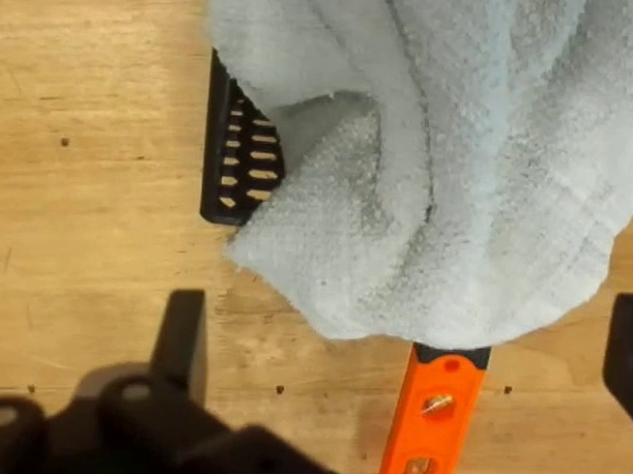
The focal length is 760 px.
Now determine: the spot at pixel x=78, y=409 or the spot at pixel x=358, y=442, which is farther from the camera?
The spot at pixel x=358, y=442 is further.

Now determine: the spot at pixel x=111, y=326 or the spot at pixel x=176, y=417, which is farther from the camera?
The spot at pixel x=111, y=326 is further.

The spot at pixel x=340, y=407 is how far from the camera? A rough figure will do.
Close to 48 cm.

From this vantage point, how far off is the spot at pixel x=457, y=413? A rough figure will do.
47 cm or so.

